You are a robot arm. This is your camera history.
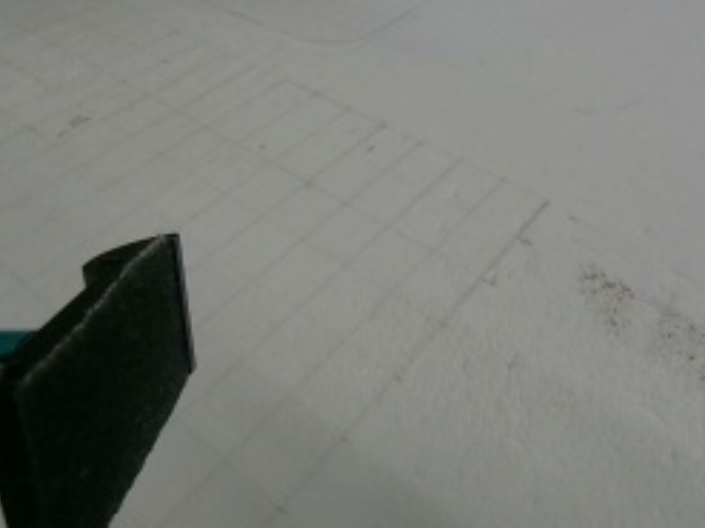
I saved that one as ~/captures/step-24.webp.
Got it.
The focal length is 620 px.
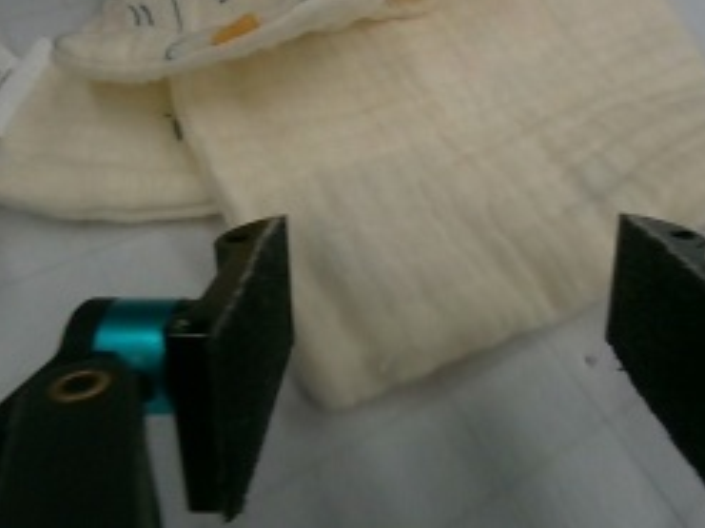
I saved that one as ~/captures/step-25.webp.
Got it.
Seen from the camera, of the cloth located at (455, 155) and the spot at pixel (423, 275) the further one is the cloth located at (455, 155).
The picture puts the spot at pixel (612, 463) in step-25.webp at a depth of 11 cm.
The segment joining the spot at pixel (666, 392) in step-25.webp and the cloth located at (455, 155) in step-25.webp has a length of 7 cm.
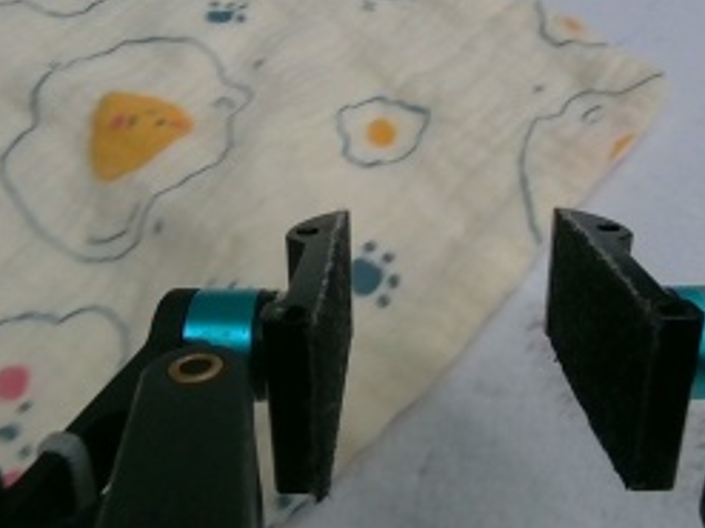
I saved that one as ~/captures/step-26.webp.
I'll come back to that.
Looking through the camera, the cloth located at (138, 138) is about 19 cm away.
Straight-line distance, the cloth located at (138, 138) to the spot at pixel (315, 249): 12 cm.
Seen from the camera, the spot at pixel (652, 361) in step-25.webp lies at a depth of 9 cm.
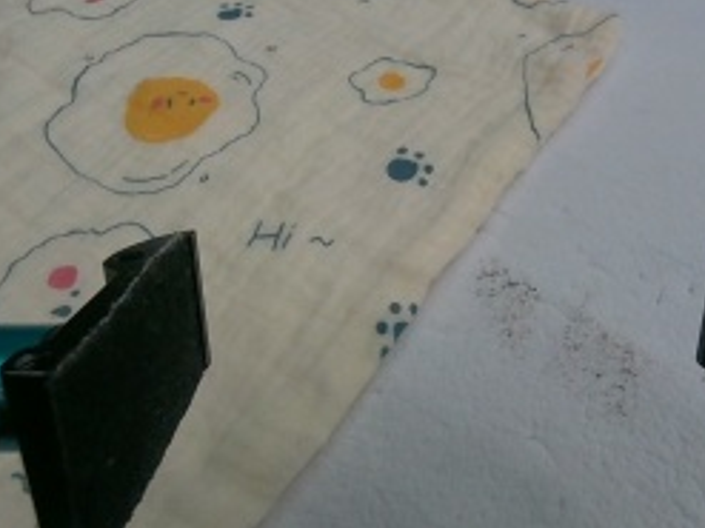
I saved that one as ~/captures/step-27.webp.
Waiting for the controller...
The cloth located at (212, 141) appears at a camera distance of 21 cm.
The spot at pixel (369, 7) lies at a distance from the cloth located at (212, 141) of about 10 cm.
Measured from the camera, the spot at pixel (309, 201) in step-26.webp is 18 cm away.
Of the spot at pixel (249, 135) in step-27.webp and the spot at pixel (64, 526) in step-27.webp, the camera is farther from the spot at pixel (249, 135) in step-27.webp.
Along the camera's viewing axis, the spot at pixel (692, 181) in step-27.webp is 19 cm out.
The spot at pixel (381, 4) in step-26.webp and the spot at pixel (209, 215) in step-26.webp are 11 cm apart.
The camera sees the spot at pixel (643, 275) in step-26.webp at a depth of 8 cm.
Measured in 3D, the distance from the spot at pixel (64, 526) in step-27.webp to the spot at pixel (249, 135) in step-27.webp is 16 cm.
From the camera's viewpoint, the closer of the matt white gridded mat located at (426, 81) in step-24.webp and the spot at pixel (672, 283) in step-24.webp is the spot at pixel (672, 283) in step-24.webp.
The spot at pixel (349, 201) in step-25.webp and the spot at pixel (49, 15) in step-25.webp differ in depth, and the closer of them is the spot at pixel (349, 201) in step-25.webp.
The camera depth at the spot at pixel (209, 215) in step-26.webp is 17 cm.
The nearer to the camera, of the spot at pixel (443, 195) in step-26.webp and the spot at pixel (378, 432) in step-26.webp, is the spot at pixel (378, 432) in step-26.webp.
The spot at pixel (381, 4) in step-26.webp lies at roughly 22 cm from the camera.
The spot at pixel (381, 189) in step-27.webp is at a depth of 19 cm.
